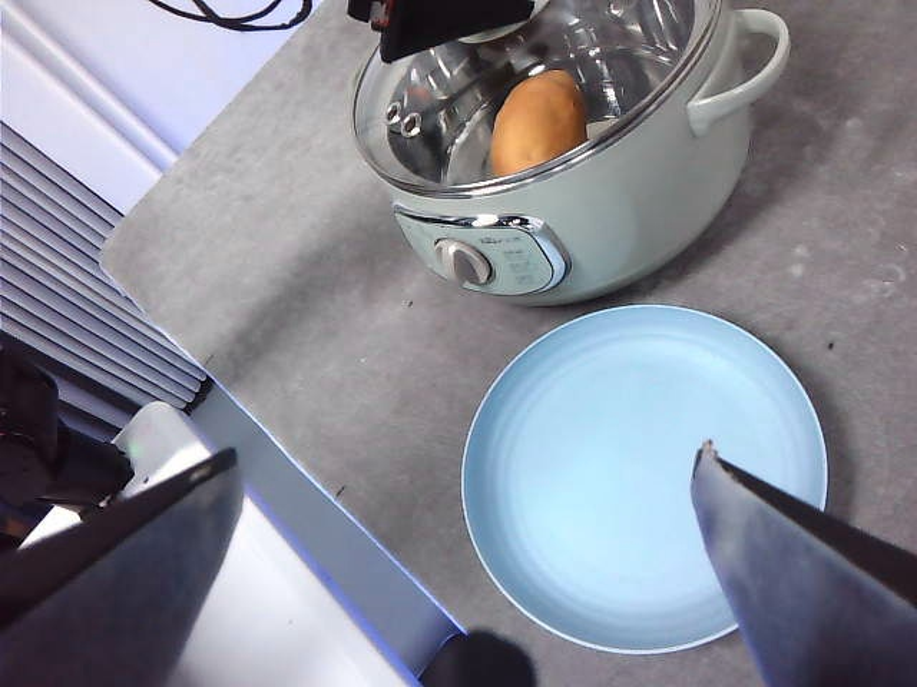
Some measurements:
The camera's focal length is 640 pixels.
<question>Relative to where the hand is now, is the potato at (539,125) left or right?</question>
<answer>right</answer>
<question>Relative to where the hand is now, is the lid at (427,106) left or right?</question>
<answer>left</answer>
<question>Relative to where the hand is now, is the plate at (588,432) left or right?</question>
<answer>right</answer>
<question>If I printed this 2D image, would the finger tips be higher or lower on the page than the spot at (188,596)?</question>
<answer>higher</answer>
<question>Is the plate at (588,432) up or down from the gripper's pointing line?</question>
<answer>down</answer>
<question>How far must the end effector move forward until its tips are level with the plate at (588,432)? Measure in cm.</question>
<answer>23.9 cm</answer>
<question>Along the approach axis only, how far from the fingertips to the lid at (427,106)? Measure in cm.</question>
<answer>38.1 cm</answer>
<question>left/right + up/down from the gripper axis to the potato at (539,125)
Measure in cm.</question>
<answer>right by 4.5 cm, then up by 5.2 cm</answer>
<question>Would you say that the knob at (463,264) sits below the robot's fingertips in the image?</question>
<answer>no</answer>
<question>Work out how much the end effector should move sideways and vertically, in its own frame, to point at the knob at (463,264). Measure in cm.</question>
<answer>left by 0.3 cm, then down by 2.8 cm</answer>
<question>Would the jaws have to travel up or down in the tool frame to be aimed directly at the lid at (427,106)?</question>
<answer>up</answer>
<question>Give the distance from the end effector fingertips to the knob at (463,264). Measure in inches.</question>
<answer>11.0 in</answer>
